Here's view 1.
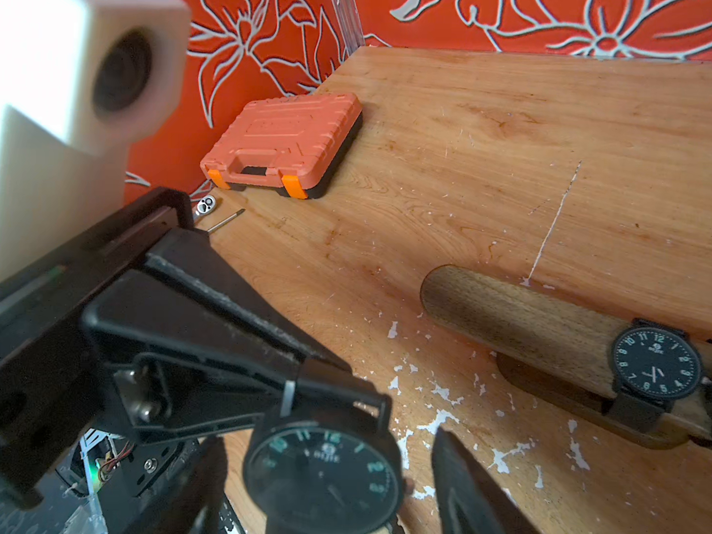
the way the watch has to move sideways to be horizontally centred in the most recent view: left.
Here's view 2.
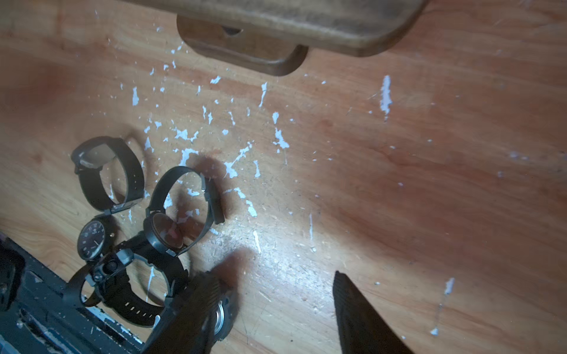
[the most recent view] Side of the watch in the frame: left.
